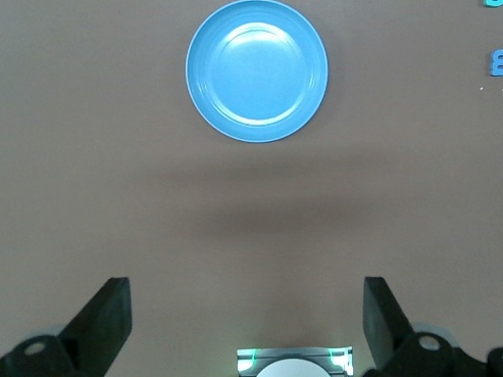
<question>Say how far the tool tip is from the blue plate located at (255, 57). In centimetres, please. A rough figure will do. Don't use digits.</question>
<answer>forty-three centimetres</answer>
